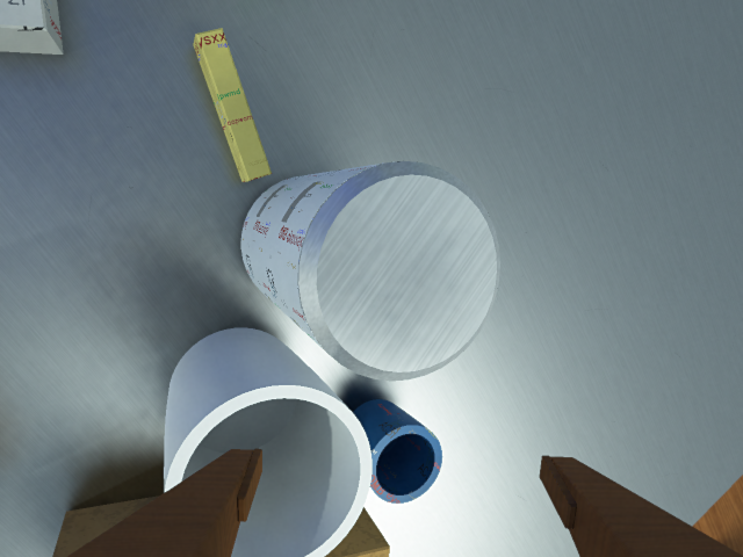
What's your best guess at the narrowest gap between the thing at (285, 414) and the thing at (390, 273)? 14 mm
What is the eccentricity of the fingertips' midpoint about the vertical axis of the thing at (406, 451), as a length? 83 mm
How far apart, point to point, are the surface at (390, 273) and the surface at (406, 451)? 167 mm
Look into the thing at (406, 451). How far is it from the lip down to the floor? 38 mm
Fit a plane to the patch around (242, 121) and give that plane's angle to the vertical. 90°
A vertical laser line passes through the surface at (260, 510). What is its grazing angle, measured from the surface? 1°
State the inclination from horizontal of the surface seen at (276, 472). 88°
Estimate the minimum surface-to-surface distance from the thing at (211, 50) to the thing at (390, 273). 6 mm
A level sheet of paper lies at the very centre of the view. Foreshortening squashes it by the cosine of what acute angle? 23°
